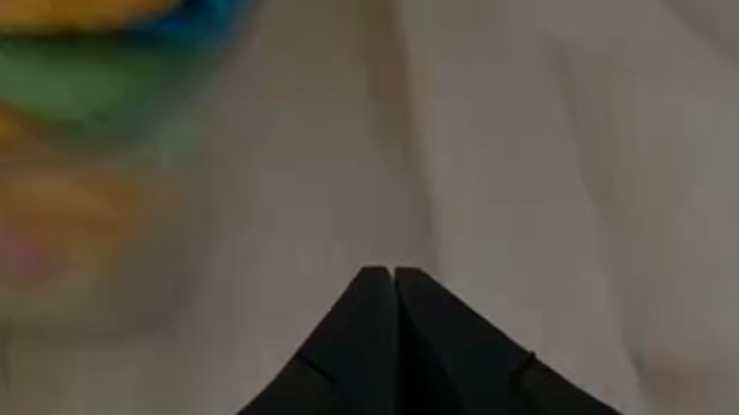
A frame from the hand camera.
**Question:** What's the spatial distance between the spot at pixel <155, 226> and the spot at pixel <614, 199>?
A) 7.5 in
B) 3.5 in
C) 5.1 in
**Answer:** C)

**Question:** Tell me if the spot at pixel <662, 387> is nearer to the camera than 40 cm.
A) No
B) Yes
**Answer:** B)

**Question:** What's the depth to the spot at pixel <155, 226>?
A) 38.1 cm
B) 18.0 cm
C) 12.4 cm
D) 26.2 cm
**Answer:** B)

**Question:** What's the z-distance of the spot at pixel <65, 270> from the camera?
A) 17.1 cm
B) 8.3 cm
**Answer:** A)

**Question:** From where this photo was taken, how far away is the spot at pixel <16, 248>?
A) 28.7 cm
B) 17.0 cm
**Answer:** B)

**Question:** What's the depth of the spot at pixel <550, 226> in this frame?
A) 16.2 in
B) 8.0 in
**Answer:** B)

